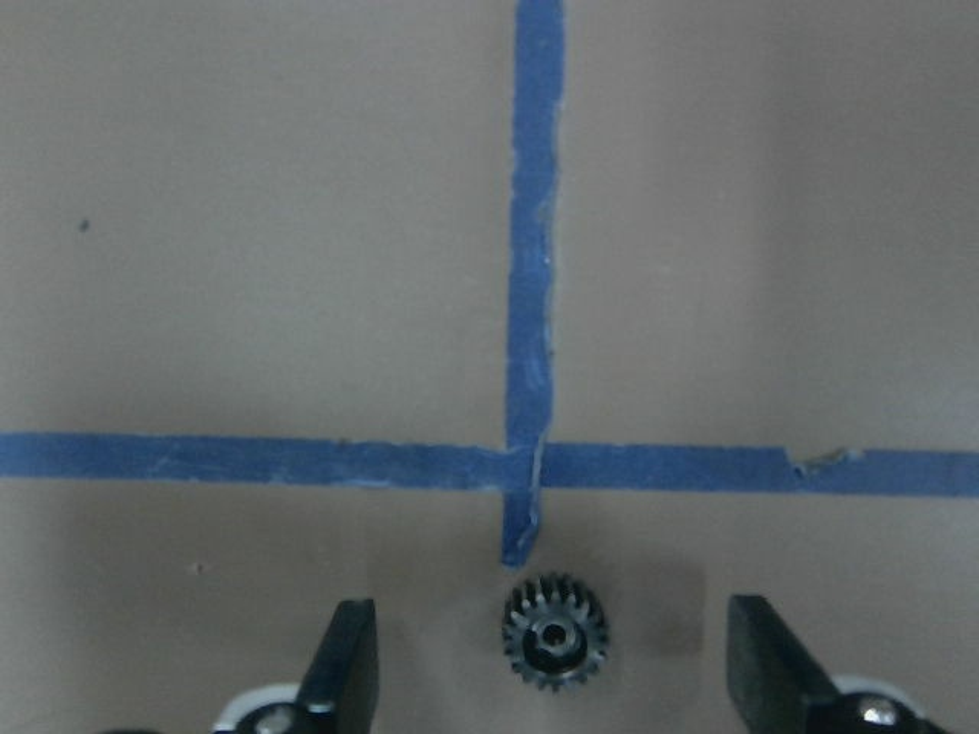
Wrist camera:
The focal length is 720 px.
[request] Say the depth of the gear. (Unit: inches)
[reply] 6.5 inches.
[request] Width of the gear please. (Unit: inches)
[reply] 0.9 inches.
